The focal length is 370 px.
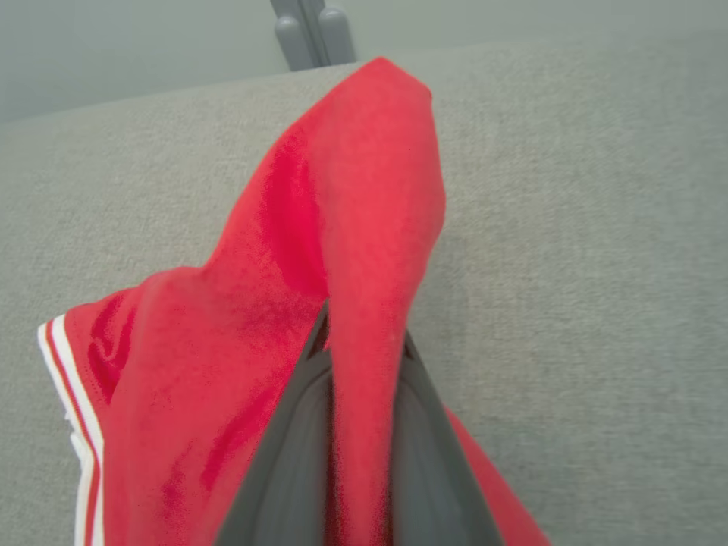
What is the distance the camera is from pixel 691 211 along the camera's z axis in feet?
0.60

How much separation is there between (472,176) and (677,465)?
15.5cm

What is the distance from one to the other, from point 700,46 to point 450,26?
13.24 inches

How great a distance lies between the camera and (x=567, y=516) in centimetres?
14.4

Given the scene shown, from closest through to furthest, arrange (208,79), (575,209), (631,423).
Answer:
(631,423) → (575,209) → (208,79)

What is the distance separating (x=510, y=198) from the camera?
0.657 ft

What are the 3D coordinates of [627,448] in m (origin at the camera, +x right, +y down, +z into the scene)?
(0.104, 0.069, 0.150)

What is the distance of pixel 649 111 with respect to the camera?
0.693 ft

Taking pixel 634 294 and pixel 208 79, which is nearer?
pixel 634 294

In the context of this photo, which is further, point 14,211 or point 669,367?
point 14,211

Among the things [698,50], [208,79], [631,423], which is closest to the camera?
[631,423]

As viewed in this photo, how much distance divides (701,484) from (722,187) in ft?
0.46

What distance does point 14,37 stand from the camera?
1.691 ft

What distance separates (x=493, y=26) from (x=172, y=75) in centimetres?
48.6

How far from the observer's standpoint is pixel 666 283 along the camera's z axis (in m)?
0.17

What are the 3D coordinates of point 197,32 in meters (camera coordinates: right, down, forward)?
(-0.238, -0.346, 0.514)

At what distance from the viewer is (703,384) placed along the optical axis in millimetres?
155

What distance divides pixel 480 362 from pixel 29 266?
28.8 centimetres

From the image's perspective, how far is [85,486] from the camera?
168 mm

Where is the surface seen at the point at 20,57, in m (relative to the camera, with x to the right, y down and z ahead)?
(-0.553, -0.349, 0.547)

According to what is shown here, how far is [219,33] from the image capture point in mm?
516

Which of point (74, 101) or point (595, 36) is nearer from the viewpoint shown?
point (595, 36)

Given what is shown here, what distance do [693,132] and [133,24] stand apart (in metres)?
0.65
